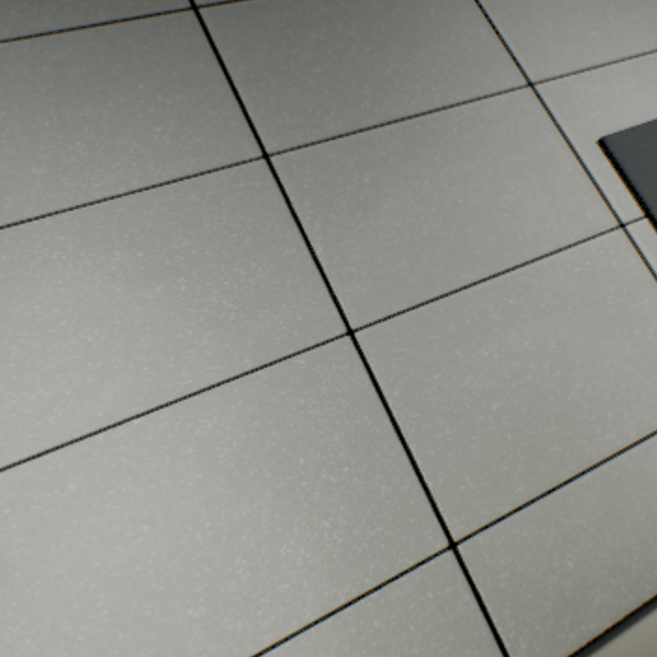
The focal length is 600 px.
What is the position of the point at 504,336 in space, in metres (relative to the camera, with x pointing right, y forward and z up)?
(0.42, 1.38, -0.02)

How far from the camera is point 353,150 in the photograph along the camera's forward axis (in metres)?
1.49

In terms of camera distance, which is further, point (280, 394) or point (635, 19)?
point (635, 19)

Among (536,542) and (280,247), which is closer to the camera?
(536,542)

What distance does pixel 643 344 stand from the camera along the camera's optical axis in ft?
4.68

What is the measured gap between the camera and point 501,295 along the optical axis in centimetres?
141

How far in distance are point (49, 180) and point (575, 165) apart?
132 cm

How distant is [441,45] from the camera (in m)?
1.66

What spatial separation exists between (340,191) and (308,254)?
19cm

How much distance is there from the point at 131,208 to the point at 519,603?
117 cm

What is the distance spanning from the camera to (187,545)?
1142mm

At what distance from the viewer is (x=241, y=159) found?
4.71 feet

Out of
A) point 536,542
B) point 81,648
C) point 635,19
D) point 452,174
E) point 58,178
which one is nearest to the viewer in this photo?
point 81,648

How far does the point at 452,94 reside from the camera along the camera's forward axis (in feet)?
5.26

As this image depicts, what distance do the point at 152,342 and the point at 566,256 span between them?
1.02 meters

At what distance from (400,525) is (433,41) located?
1305 mm

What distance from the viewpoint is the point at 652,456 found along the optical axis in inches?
52.4

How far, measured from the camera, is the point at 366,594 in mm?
1155

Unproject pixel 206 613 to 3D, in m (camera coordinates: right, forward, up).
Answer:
(-0.22, 1.11, -0.51)

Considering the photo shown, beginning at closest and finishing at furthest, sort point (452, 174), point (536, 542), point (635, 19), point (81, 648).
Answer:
point (81, 648) → point (536, 542) → point (452, 174) → point (635, 19)

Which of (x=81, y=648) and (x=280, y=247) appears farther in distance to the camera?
(x=280, y=247)

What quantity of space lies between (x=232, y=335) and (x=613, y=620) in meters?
0.97

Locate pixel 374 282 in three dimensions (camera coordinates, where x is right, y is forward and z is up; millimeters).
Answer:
(109, 1377, 109)
